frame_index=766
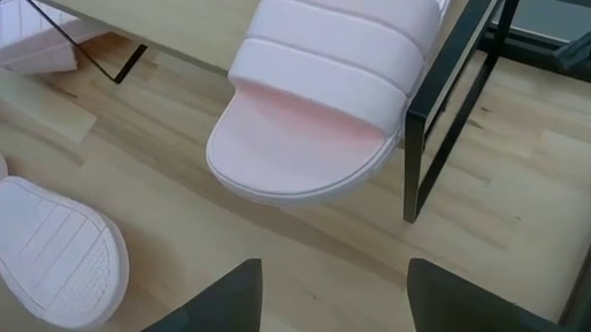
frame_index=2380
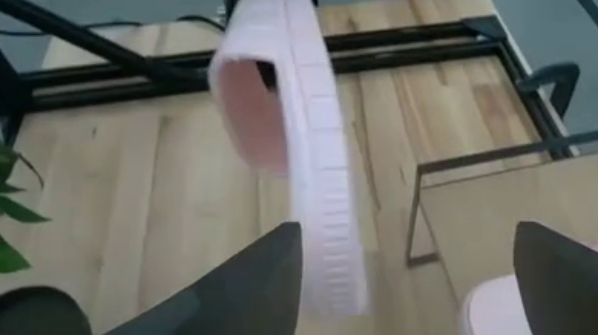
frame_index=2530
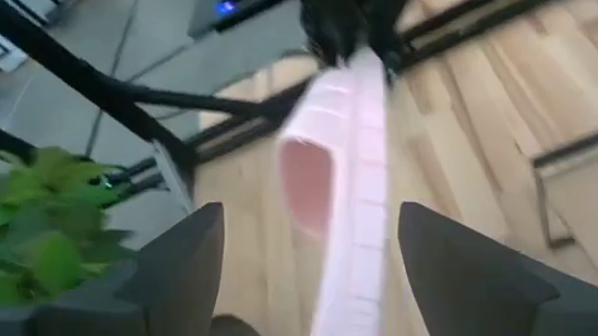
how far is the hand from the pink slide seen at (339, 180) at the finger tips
Around 101mm
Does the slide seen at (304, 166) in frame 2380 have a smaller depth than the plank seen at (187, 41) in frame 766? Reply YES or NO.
YES
